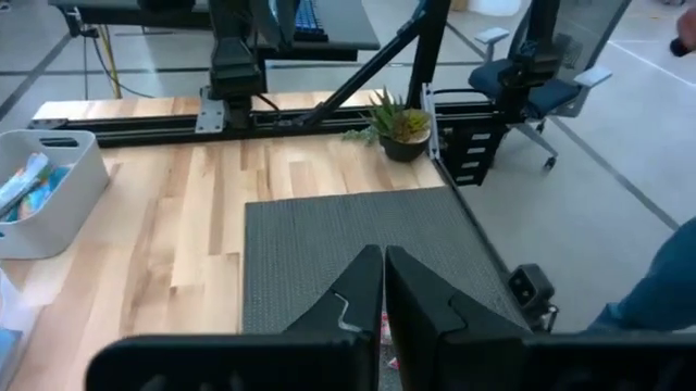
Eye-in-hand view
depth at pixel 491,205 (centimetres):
181
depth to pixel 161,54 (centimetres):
283
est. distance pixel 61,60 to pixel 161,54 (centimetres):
68
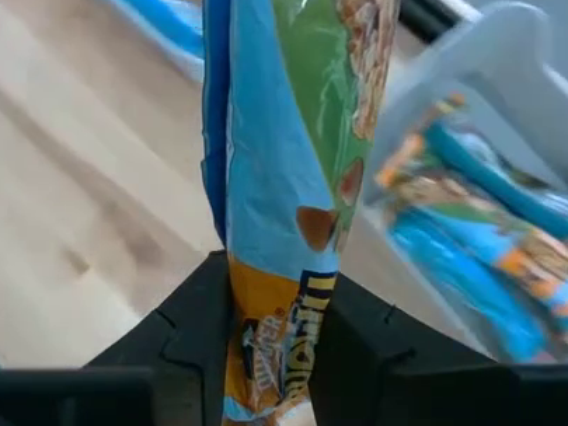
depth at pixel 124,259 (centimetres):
30
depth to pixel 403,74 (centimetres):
33
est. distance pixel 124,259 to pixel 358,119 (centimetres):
26
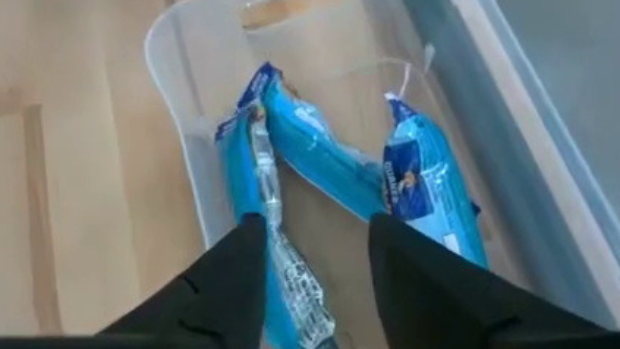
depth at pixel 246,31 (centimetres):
29
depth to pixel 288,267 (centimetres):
21
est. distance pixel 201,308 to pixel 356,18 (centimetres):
25
